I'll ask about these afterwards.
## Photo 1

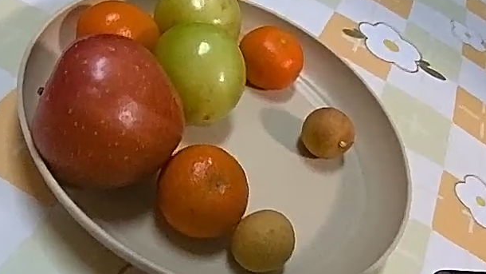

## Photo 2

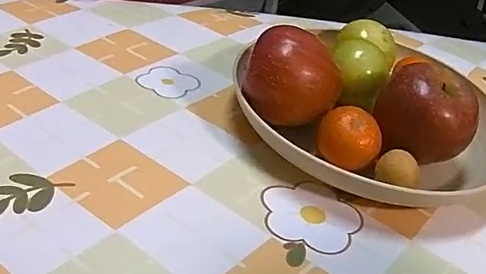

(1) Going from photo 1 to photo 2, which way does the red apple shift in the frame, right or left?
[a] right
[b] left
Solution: a
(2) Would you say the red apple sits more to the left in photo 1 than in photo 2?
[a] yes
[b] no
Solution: a
